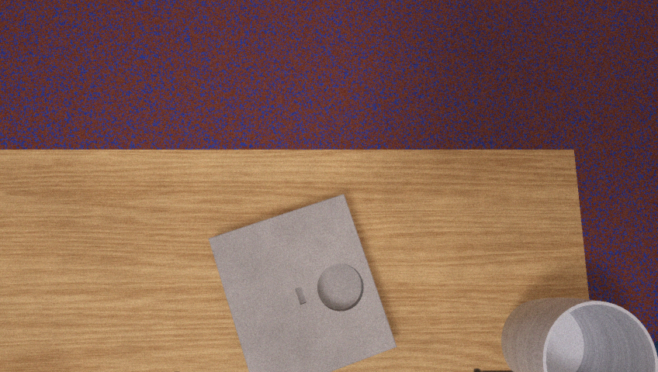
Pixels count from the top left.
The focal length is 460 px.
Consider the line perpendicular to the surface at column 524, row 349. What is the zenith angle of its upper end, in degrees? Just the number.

88

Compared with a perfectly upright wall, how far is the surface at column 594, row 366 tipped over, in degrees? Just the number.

7

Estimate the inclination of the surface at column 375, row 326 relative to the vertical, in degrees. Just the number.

90

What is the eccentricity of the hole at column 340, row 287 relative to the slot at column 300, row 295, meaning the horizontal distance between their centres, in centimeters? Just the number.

2.6

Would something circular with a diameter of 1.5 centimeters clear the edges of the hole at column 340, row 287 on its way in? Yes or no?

Yes.

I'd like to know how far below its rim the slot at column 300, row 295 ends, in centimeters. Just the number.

0.3

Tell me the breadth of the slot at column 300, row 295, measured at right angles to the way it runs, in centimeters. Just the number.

0.4

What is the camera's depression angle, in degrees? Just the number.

80

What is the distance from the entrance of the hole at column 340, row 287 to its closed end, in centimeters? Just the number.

1.1

